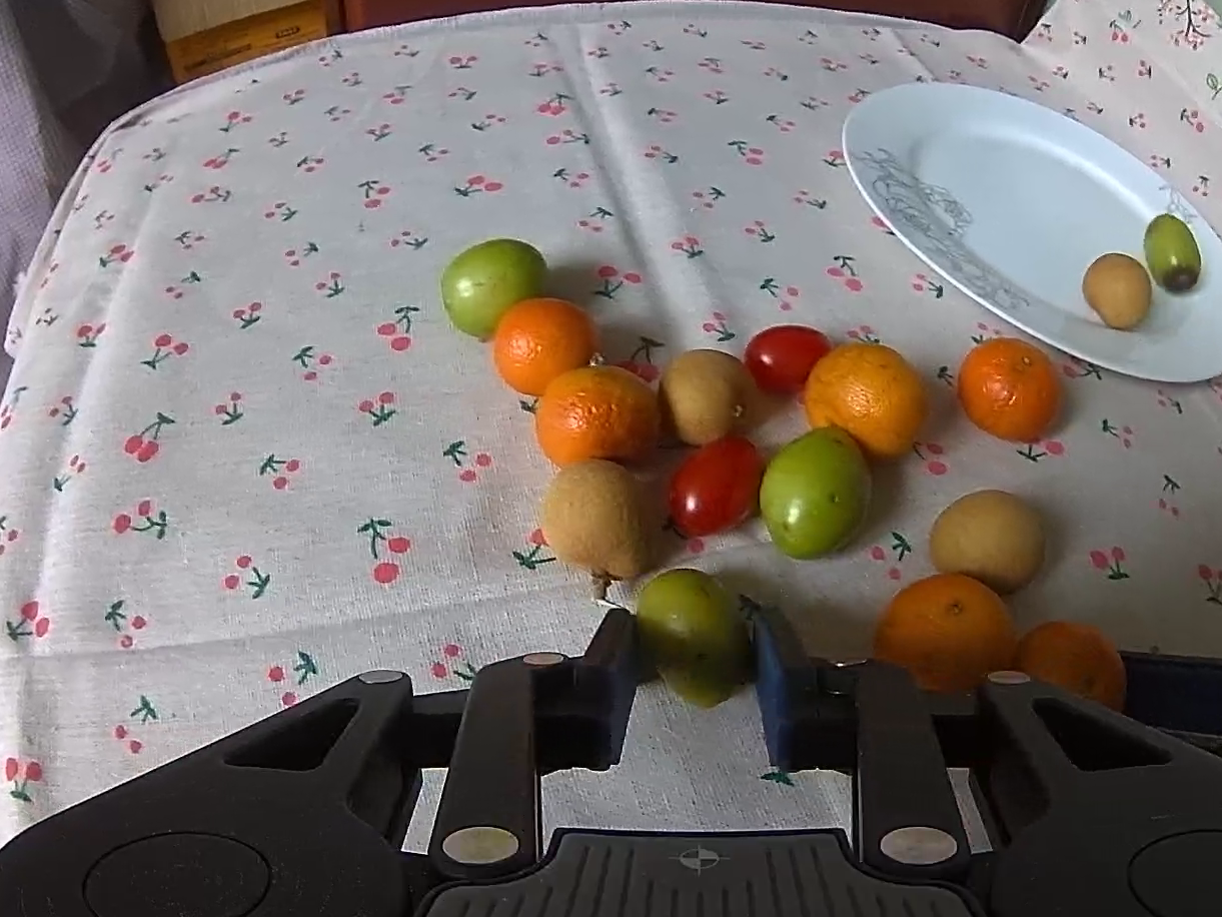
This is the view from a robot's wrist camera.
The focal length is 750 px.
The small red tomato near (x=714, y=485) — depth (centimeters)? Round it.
About 18 cm
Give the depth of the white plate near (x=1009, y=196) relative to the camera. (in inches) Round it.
About 12 in
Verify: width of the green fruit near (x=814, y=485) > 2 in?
No
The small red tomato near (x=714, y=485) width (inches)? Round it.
About 1 in
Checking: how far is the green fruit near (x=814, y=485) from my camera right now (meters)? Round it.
About 0.17 m
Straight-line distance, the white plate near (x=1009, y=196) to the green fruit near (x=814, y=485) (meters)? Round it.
About 0.21 m
